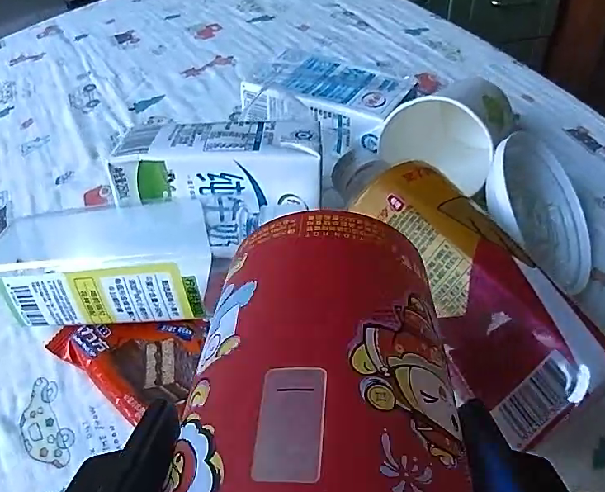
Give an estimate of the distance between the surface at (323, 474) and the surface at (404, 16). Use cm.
54.5 cm

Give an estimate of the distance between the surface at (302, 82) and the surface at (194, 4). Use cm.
31.5 cm

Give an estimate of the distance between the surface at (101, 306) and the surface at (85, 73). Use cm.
32.7 cm

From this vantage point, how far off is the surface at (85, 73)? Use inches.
18.0 in

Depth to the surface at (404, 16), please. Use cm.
52.5 cm

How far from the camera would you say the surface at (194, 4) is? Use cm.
56.0 cm

